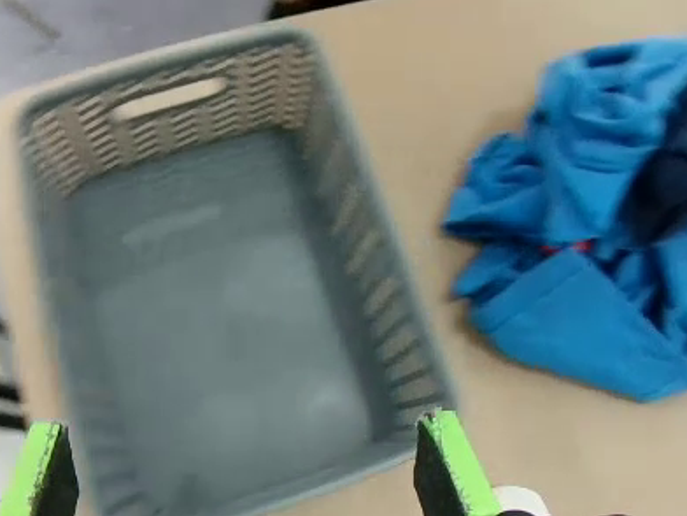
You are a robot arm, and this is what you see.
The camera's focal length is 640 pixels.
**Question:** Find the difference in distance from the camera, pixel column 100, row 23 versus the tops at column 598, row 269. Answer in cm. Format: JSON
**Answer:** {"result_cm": 108.5}

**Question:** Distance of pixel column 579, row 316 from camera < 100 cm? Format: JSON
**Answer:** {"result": true}

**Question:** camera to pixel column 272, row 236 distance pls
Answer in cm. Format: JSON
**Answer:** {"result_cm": 51.2}

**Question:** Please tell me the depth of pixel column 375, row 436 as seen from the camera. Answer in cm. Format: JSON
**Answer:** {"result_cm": 47.6}

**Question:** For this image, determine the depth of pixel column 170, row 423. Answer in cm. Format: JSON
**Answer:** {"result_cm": 45.9}

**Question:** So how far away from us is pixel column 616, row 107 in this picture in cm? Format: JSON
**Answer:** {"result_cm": 41.7}

